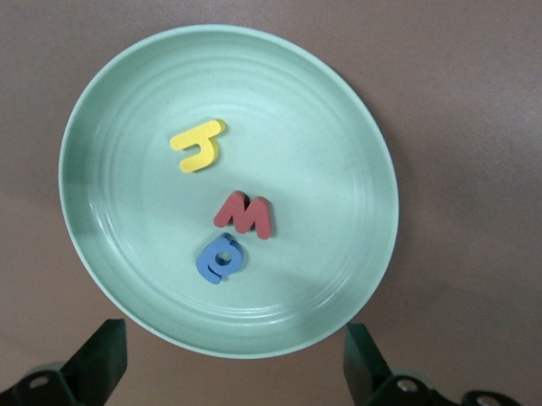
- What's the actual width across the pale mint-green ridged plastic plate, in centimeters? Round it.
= 20
